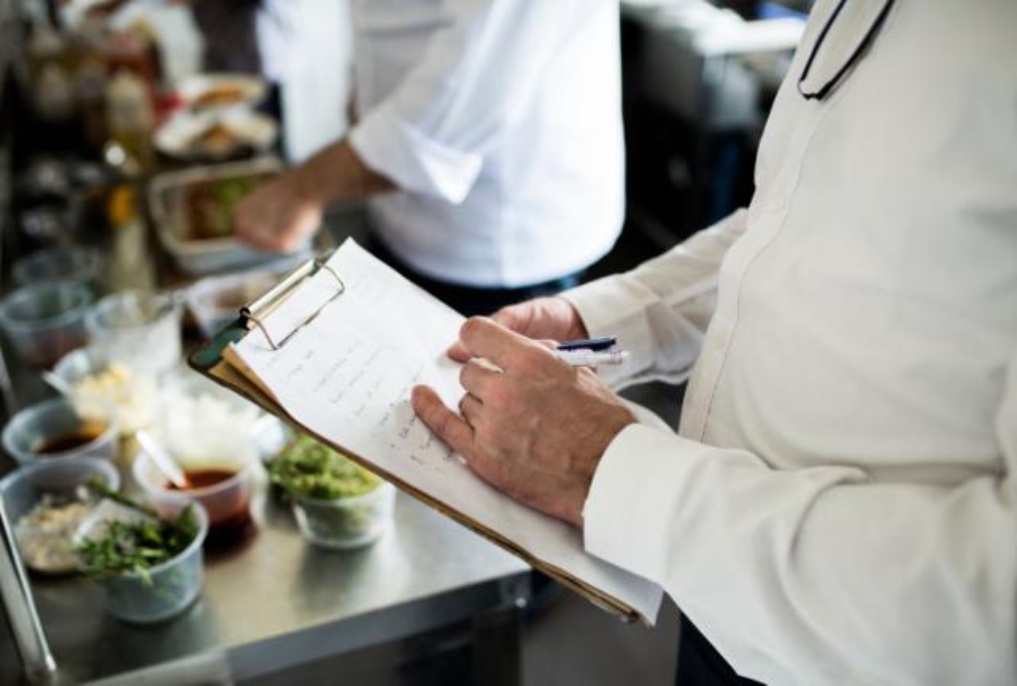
The camera sees the clipboard at x=264, y=399 at a depth of 77.2 cm.
The maximum extent of the clipboard at x=264, y=399 is roughly 29.0 cm.
